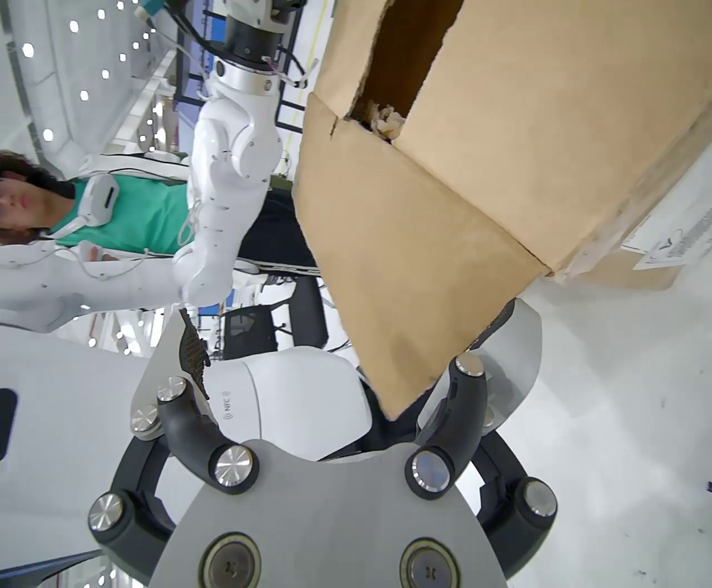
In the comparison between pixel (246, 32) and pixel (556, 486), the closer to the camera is pixel (556, 486).
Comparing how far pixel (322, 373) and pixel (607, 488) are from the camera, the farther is pixel (322, 373).
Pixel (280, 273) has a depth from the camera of 37.9 inches.
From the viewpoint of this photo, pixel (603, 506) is 6.8 inches away.
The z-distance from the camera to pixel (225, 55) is 10.5 inches.
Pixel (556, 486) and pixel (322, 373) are 12.0 inches apart.
